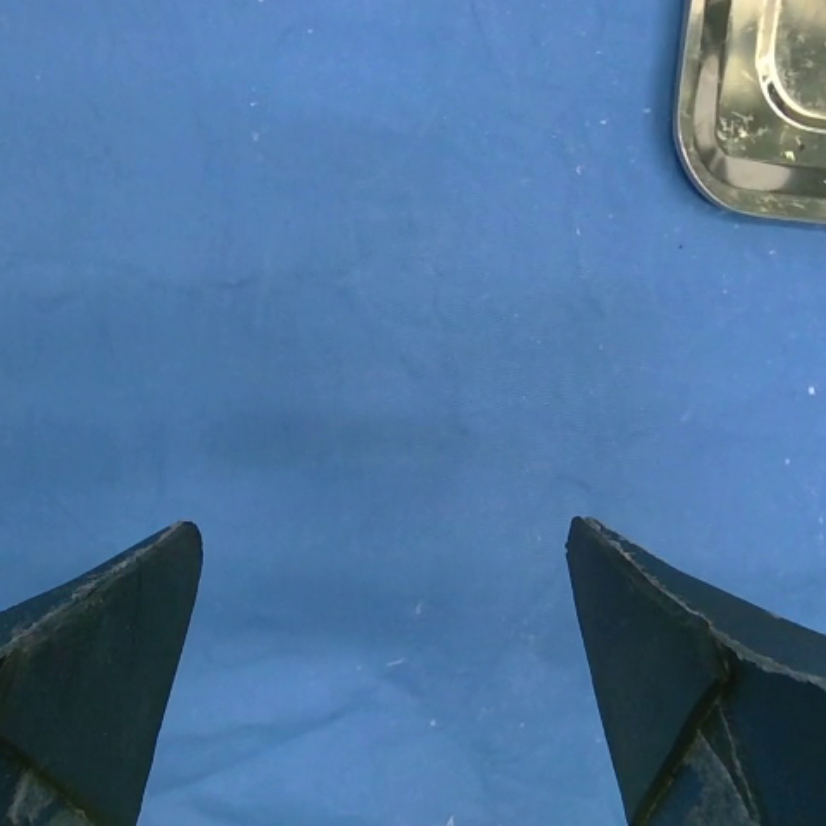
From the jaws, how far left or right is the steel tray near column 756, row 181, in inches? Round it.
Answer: Right: 5 in
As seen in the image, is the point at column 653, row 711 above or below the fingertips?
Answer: Below
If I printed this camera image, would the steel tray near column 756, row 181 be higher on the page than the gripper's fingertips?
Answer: Yes
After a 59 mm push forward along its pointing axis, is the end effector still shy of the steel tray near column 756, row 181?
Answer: Yes
